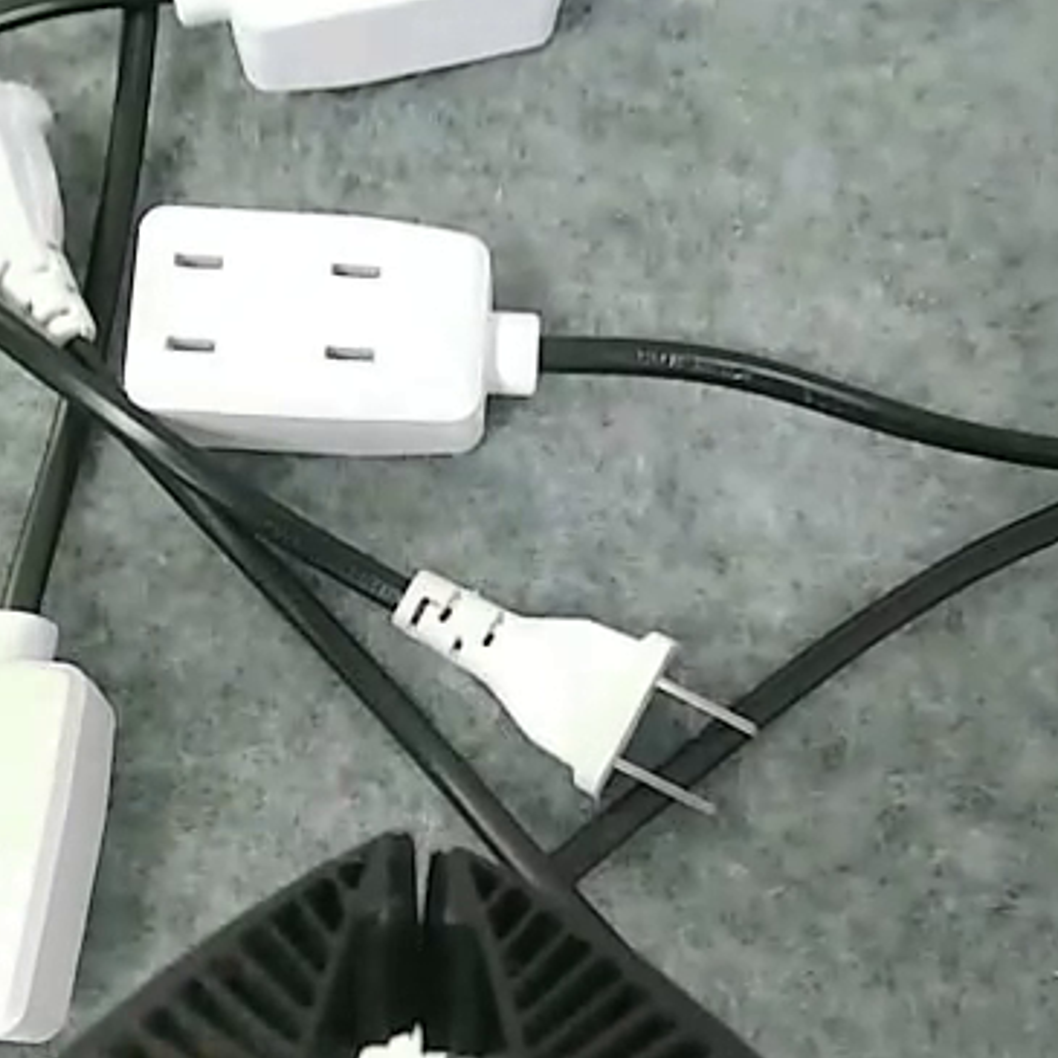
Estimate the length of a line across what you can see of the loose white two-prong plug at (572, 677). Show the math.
Actual span ~ 1.9 cm
Opposite edges: (522, 734), (614, 630)
Span in the image = sqrt((614 - 522)**2 + (734 - 630)**2) = 139 px
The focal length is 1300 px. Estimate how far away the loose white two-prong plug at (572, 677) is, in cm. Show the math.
Depth = focal length * actual span / span in the image = 1300 * 1.9 / 139 = 17.8 cm
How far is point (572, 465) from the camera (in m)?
0.20
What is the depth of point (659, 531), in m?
0.20
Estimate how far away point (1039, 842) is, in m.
0.19
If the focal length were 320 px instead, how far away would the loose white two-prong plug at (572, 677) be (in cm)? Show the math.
Depth = focal length * actual span / span in the image = 320 * 1.9 / 139 = 4.4 cm
